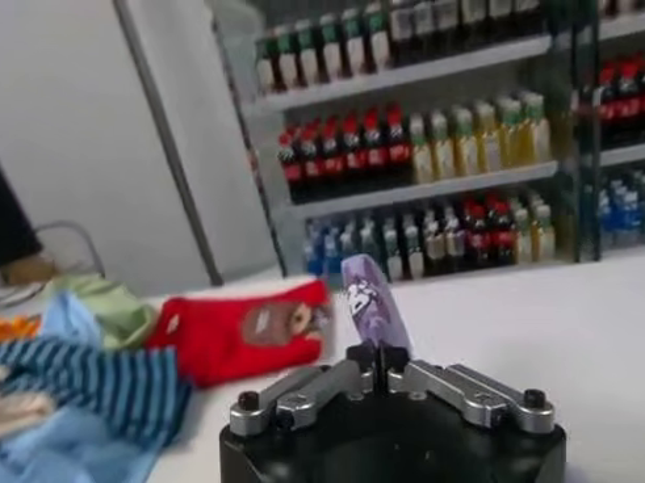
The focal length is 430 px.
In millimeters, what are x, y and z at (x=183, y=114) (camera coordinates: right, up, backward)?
(-639, 584, -2054)

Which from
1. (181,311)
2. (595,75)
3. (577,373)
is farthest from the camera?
(595,75)

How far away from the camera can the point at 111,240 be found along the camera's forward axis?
7.748ft

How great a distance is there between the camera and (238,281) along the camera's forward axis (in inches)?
91.97

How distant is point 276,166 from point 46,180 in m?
1.49

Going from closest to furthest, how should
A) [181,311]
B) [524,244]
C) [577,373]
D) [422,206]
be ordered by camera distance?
[577,373] → [181,311] → [524,244] → [422,206]

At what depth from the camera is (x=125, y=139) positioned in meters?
2.13

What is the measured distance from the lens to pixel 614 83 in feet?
3.97

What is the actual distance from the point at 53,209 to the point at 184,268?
28.94 inches

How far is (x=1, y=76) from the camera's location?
6.941 ft

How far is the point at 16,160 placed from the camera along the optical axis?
89.23 inches

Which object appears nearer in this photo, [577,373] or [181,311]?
[577,373]

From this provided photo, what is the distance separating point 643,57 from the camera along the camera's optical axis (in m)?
1.27

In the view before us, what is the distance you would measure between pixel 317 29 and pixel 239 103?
1.041ft

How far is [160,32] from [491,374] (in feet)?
6.61

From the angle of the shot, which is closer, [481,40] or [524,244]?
[481,40]

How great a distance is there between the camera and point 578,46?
1.07 meters

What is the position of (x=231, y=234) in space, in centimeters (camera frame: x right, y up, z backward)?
(-45.7, 3.6, -225.0)

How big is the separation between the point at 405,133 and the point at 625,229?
0.77 metres

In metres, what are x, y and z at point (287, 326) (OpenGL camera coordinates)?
(-0.047, -0.116, -0.595)

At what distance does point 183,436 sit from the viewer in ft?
1.58

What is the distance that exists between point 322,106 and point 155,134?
91.6 centimetres
